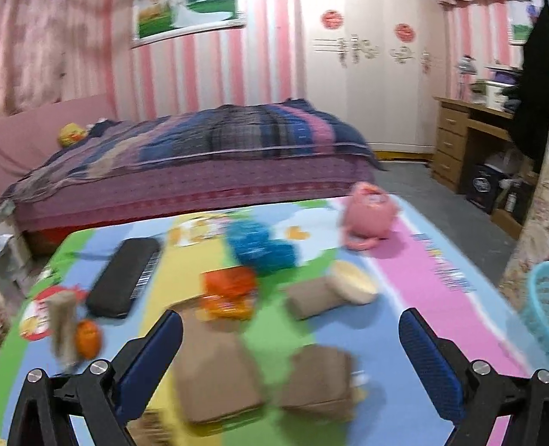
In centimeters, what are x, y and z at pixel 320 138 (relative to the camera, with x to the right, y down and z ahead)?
(18.6, -35.0, 105.6)

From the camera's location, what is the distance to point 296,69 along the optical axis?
8.591 feet

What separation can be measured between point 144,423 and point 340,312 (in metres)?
0.221

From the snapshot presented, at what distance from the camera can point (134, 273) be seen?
1.058ft

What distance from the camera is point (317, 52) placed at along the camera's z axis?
201.3 cm

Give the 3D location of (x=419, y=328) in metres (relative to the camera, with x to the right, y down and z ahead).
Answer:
(0.054, 0.039, 0.083)

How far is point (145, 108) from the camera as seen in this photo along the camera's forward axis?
8.754 feet

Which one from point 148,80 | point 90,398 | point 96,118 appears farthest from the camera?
point 148,80

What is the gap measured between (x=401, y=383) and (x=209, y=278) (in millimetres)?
233

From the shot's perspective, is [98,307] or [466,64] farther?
[466,64]

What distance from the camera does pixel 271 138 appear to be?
3.505 feet

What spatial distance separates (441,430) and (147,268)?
1.273 ft

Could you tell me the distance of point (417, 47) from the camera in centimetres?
195.2

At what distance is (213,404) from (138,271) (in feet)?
0.711

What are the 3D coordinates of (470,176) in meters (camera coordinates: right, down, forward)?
(1.519, -0.392, 1.648)

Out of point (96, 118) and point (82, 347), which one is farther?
point (96, 118)

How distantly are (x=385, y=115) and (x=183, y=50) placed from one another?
2.277 metres

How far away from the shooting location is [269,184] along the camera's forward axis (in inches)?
44.04

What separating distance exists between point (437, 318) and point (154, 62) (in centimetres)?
331.6

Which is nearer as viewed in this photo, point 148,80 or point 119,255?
point 119,255

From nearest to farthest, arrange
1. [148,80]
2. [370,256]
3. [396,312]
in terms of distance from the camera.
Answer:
[396,312] < [370,256] < [148,80]

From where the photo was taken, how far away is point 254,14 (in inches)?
88.80

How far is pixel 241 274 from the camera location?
299mm
